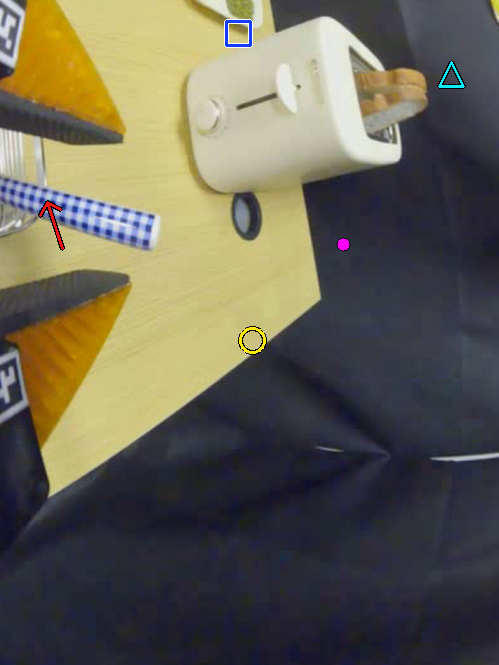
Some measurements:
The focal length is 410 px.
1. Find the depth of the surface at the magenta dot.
It's about 0.608 m away.
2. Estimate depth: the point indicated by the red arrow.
It's 0.120 m away.
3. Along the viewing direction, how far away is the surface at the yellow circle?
Around 0.441 m.
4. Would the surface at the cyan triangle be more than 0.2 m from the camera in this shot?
Yep.
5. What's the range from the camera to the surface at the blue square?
Close to 0.392 m.
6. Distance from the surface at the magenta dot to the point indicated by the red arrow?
That's roughly 0.555 m.
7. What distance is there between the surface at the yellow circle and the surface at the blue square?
approx 0.362 m
